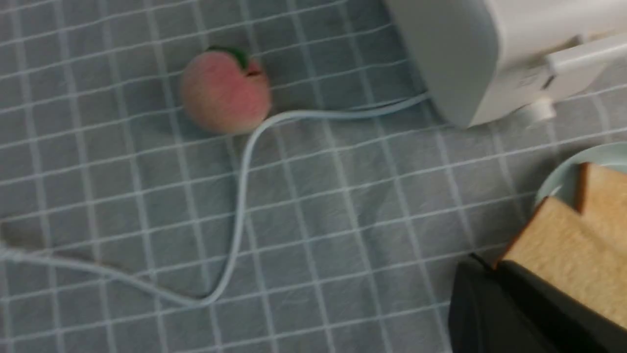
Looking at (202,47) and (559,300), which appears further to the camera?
(202,47)

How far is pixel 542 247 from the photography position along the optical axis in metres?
0.354

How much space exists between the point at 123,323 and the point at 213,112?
8.01 inches

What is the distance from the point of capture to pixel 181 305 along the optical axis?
0.394m

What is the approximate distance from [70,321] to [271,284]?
18.2 centimetres

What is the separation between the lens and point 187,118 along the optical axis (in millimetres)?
429

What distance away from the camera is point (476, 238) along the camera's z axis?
0.391m

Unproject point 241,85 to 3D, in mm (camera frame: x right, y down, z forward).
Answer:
(-65, -83, 381)

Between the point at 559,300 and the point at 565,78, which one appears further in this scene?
the point at 565,78

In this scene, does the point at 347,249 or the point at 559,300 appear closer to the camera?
the point at 559,300

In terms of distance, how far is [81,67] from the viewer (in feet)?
1.476

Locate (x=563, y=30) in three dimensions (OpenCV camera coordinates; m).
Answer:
(0.152, -0.093, 0.273)

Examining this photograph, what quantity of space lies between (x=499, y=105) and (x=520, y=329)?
298 millimetres

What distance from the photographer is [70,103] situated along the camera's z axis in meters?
0.441

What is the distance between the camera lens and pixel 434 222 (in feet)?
1.304

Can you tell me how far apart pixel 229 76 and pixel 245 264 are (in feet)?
0.545

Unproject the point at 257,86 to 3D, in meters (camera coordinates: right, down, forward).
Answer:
(-0.053, -0.085, 0.392)

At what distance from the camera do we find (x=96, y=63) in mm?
450

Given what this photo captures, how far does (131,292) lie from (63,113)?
0.192m

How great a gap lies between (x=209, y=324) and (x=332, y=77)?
0.256 meters

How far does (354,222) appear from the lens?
40.1 cm
